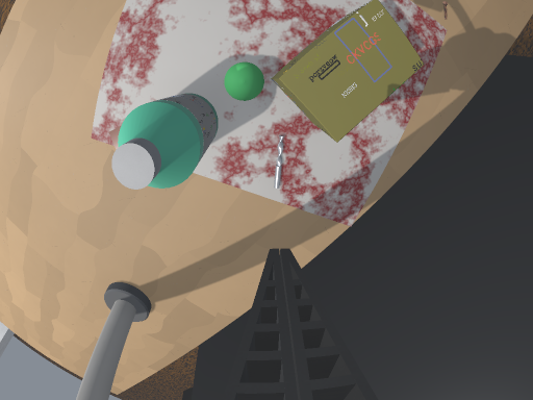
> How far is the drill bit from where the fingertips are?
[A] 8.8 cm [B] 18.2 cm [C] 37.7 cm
B
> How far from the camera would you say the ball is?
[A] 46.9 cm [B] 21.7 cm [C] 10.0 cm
B
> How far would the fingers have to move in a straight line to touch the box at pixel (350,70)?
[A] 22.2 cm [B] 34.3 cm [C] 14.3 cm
C
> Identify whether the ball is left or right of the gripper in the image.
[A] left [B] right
A
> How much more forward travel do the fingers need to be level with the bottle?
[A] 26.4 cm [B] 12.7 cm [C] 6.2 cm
C
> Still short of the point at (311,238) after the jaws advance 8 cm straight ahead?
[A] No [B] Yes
B
